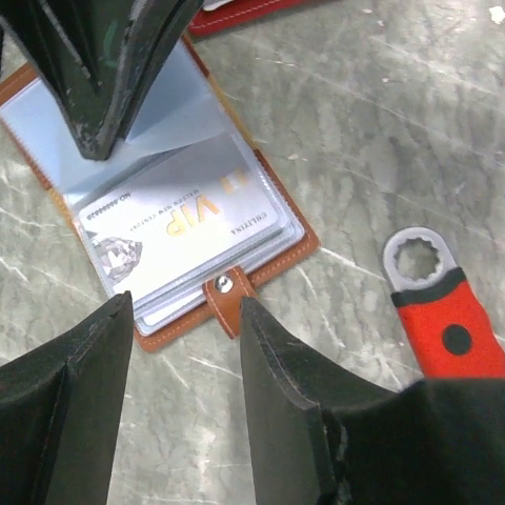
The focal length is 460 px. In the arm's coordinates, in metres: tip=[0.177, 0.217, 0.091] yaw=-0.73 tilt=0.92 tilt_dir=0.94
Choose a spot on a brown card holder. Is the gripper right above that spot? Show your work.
Brown card holder: pixel (221, 305)
Going straight down, the gripper lands at: (208, 294)
Offset right in the image ~ 0.007 m
Offset up in the image ~ -0.005 m
Image right, in the arm's axes = (cos(yaw), sin(yaw)) = (cos(-0.73), sin(-0.73)) = (0.745, -0.667)
Image up, in the arm's axes = (-sin(yaw), cos(yaw)) = (0.667, 0.745)
Move = offset right * image right + offset up * image up = 0.007 * (0.745, -0.667) + (-0.005) * (0.667, 0.745) = (0.002, -0.008) m
Target = tip + move = (0.177, 0.217) + (0.002, -0.008) = (0.179, 0.209) m
Distance to move = sqrt(0.002**2 + (-0.008)**2) = 0.008 m
Lined up (within 0.02 m)? 0.008 < 0.02, so yes
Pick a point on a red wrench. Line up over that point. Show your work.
Red wrench: pixel (444, 318)
Going straight down, the gripper lands at: (208, 294)
Offset right in the image ~ 0.109 m
Offset up in the image ~ -0.009 m
Image right, in the arm's axes = (cos(yaw), sin(yaw)) = (cos(-0.73), sin(-0.73)) = (0.745, -0.667)
Image up, in the arm's axes = (-sin(yaw), cos(yaw)) = (0.667, 0.745)
Move = offset right * image right + offset up * image up = 0.109 * (0.745, -0.667) + (-0.009) * (0.667, 0.745) = (0.075, -0.079) m
Target = tip + move = (0.177, 0.217) + (0.075, -0.079) = (0.252, 0.138) m
Distance to move = sqrt(0.075**2 + (-0.079)**2) = 0.109 m
Lined up to begin with (within 0.02 m)? 0.109 >= 0.02, so no
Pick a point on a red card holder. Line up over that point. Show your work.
Red card holder: pixel (209, 21)
Going straight down, the gripper lands at: (208, 294)
Offset right in the image ~ 0.000 m
Offset up in the image ~ 0.137 m
Image right, in the arm's axes = (cos(yaw), sin(yaw)) = (cos(-0.73), sin(-0.73)) = (0.745, -0.667)
Image up, in the arm's axes = (-sin(yaw), cos(yaw)) = (0.667, 0.745)
Move = offset right * image right + offset up * image up = 0.000 * (0.745, -0.667) + 0.137 * (0.667, 0.745) = (0.091, 0.102) m
Target = tip + move = (0.177, 0.217) + (0.091, 0.102) = (0.268, 0.319) m
Distance to move = sqrt(0.091**2 + 0.102**2) = 0.137 m
Lined up to begin with (within 0.02 m)? 0.137 >= 0.02, so no
